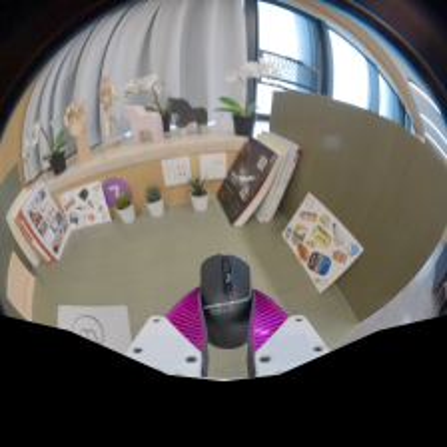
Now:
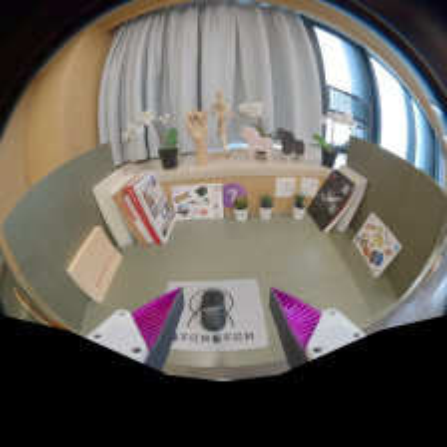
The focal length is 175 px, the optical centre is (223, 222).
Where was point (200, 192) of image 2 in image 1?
[83, 196]
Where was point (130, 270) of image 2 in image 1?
[39, 292]
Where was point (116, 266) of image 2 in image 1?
[32, 288]
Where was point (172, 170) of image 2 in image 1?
[59, 176]
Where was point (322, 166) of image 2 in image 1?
[233, 136]
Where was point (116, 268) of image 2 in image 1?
[32, 290]
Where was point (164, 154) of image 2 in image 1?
[53, 161]
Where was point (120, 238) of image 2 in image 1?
[32, 259]
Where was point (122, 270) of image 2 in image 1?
[35, 292]
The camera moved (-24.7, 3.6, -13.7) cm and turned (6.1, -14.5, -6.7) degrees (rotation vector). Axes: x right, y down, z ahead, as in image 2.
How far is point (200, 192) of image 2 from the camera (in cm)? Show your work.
Match in image 1: (83, 196)
Lens distortion: too large to triangulate
Estimated depth ≈ 69.3 cm
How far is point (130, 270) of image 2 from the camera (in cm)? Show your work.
Match in image 1: (39, 292)
Lens distortion: too large to triangulate
Estimated depth ≈ 51.0 cm
